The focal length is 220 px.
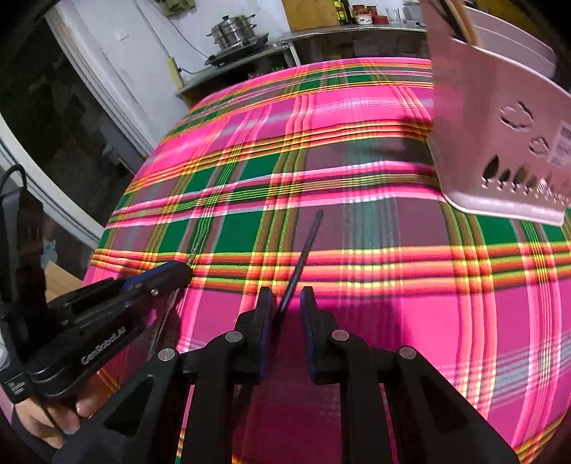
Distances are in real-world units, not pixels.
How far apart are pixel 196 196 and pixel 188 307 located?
125 mm

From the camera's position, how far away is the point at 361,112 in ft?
0.672

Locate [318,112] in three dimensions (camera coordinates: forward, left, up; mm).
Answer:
(231, -40, 154)

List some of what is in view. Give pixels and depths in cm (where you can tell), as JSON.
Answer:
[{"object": "black chopstick", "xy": [298, 272], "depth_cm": 13.8}, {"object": "dark doorway", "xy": [53, 106]}]

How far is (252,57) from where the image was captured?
0.821 metres

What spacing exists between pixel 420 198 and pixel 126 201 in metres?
0.406

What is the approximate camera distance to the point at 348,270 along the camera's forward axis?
12.7 cm

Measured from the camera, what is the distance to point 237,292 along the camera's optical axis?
0.479ft

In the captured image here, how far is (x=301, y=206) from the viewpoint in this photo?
16.4 centimetres

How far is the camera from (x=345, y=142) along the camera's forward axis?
0.186 m

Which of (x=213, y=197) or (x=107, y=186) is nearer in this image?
(x=213, y=197)

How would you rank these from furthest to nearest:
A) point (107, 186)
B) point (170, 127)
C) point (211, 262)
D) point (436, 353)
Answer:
point (107, 186) > point (170, 127) > point (211, 262) > point (436, 353)

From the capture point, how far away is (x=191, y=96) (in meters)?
1.117

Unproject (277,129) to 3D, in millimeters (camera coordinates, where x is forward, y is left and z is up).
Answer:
(238, 9, 132)

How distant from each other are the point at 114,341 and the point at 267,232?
0.414ft

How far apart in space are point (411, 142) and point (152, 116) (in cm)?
131.7

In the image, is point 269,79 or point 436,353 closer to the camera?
point 436,353

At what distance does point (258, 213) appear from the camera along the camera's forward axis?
17.6 cm
